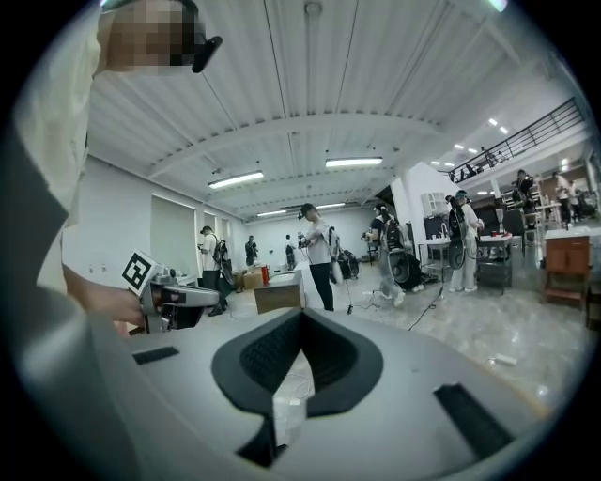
Between the spot at pixel (217, 270) and the spot at pixel (247, 190), the one lying at greater depth is the spot at pixel (247, 190).
In this image, the depth of the spot at pixel (366, 137) is roughly 2.4 m.
The distance from the spot at pixel (350, 246) to the spot at pixel (247, 190) is 4.1 m.
The spot at pixel (206, 220) appears at a camera distance of 4.3 m.
The z-distance from the camera to the spot at pixel (350, 246) is 5.2 m.
